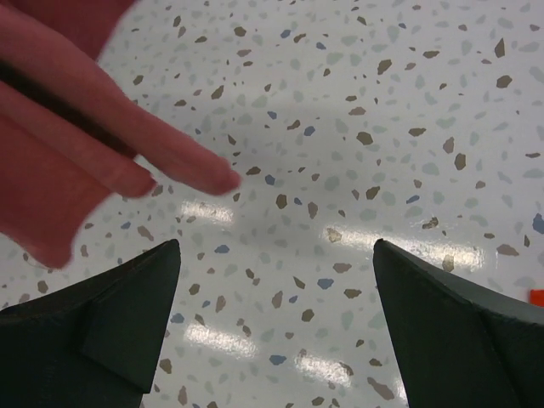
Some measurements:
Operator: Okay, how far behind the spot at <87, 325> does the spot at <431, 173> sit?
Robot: 31.0 centimeters
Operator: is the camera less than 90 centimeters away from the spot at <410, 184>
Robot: yep
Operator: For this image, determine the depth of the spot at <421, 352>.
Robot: 10.1 centimeters
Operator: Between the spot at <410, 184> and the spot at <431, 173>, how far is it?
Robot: 2.7 centimeters
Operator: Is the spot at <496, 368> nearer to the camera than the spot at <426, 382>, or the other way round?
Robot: the spot at <496, 368>
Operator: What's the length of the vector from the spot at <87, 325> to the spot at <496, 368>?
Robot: 9.0 centimeters
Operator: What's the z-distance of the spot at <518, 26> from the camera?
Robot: 40.3 centimeters
